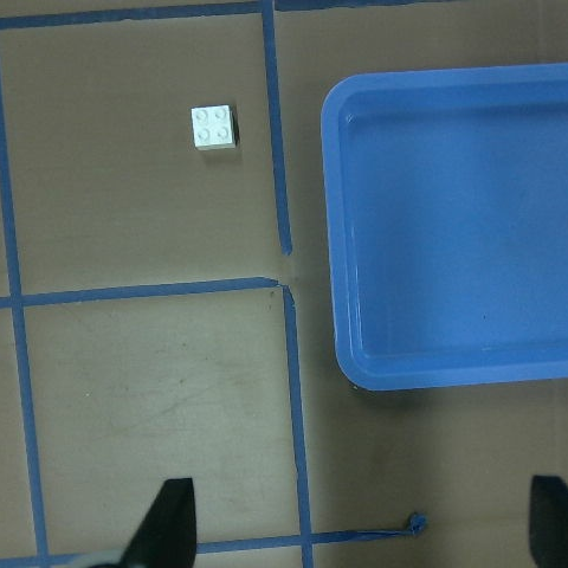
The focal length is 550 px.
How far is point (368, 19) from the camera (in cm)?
48.5
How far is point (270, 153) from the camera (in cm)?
49.0
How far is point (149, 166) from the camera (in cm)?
48.9
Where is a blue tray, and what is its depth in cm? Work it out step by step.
Pixel: (512, 206)
Opposite edges: (508, 68), (524, 378)
Apparent size = √((524 − 508)² + (378 − 68)²) = 310 px
Real size ≈ 26.4 cm
Distance = focal length × real size / apparent size = 550 × 26.4 / 310 = 46.8 cm
